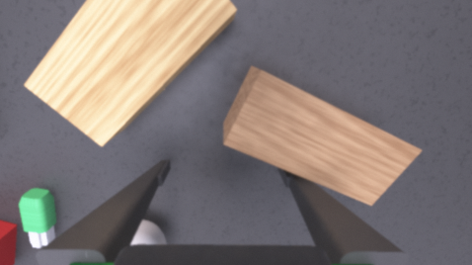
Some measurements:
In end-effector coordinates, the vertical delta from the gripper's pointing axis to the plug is 3 centimeters down.
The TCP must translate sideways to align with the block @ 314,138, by 4 centimeters to the right.
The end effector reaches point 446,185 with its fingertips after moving 16 centimeters to the right, 2 centimeters down and 1 centimeter forward.
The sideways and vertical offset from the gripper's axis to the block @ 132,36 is 4 centimeters to the left and 7 centimeters up.
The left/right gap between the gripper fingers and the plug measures 12 centimeters to the left.
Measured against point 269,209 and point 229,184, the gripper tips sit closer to point 229,184.
